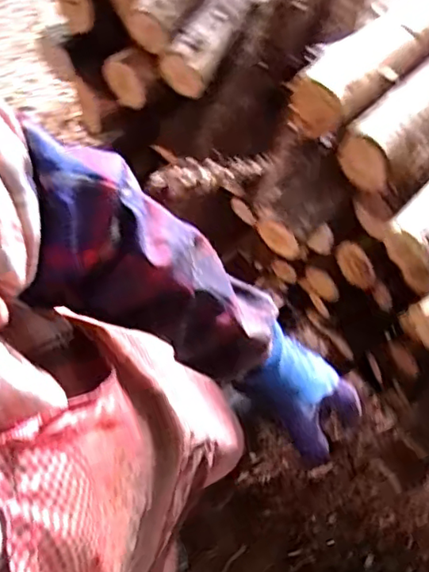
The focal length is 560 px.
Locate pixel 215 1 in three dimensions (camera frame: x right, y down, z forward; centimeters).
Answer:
(0.2, -42.7, 90.8)

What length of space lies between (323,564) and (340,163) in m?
0.92

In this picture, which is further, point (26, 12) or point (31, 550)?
point (26, 12)

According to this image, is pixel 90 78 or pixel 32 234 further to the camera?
pixel 90 78

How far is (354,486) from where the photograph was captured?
127.3 centimetres

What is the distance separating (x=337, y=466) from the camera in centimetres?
128.1

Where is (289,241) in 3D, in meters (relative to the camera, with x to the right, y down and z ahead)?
(0.106, -0.060, 0.811)

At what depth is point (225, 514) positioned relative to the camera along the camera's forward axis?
50.85 inches

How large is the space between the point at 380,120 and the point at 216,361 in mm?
533

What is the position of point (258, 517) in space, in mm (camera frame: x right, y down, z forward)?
(103, 548, 1280)

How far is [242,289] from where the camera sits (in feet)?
1.52

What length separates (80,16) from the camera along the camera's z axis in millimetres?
978

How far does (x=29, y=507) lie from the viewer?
219 mm

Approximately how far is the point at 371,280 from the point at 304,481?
0.60 metres

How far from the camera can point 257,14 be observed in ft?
2.98

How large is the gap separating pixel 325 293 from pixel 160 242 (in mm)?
684

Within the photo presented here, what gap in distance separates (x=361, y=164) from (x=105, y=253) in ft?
1.77

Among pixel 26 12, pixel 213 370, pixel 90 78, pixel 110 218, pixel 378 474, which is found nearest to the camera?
pixel 110 218

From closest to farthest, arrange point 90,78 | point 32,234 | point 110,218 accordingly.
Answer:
point 32,234
point 110,218
point 90,78

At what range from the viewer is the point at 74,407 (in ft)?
0.88

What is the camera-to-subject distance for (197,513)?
1.29 metres

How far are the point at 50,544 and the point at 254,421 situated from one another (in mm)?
1137

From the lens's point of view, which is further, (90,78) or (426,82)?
(90,78)
